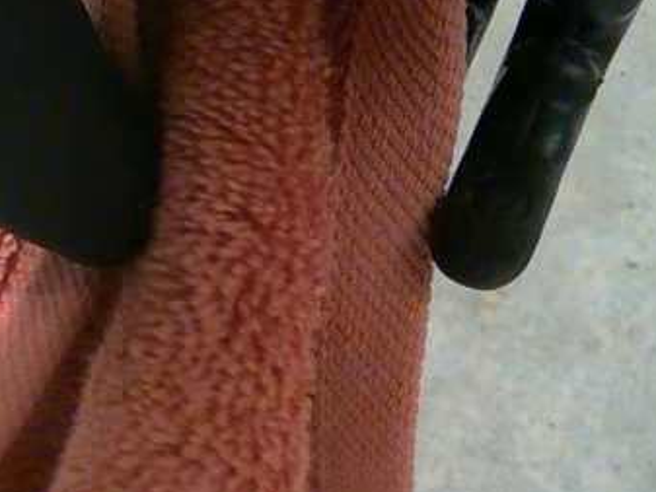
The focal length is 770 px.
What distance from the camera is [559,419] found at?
75.5 cm

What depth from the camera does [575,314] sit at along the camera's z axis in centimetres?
77.5

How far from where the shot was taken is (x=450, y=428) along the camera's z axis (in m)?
0.82

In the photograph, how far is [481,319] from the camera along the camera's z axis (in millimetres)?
831

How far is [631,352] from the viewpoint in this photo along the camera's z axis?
736mm

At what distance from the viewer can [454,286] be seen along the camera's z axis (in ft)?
2.82

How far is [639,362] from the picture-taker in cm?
73.0

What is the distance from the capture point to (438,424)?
825 millimetres

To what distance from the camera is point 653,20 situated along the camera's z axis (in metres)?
0.81
